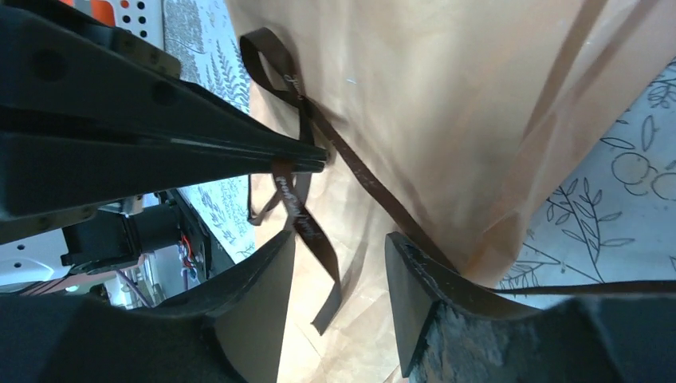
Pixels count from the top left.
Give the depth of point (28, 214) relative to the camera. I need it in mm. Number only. 88
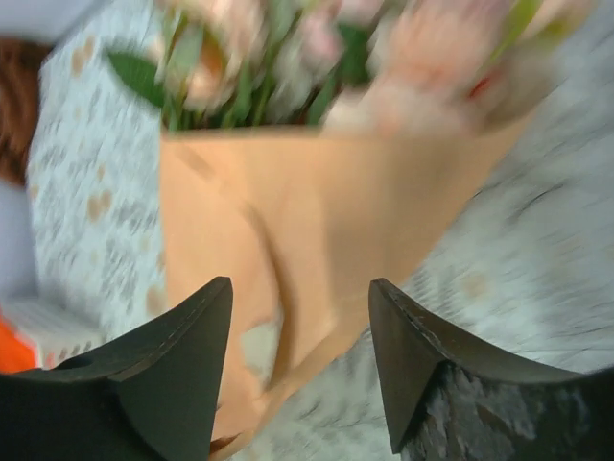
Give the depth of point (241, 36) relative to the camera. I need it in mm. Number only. 246
